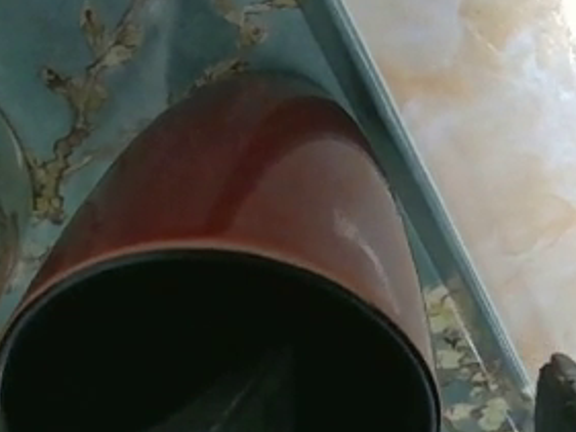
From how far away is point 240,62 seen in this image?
194 mm

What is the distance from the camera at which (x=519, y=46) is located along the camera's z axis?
0.625ft

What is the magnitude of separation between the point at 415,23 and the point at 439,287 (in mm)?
69

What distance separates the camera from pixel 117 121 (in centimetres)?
20.5

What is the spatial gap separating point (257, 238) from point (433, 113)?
0.098 m

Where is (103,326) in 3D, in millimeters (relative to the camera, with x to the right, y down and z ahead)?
(-32, 20, 162)

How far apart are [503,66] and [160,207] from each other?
0.330 feet

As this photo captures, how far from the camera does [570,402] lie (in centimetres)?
11.3

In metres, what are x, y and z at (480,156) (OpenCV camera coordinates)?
(0.046, -0.014, 0.206)

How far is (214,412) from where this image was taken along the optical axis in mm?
112

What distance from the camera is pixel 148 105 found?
0.202 metres

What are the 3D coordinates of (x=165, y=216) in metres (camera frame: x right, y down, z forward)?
(-0.016, 0.000, 0.121)

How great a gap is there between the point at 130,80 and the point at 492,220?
0.091 m

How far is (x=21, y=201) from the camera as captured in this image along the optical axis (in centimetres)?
21.0

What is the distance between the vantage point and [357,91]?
0.638ft

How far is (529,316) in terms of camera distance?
0.761 feet
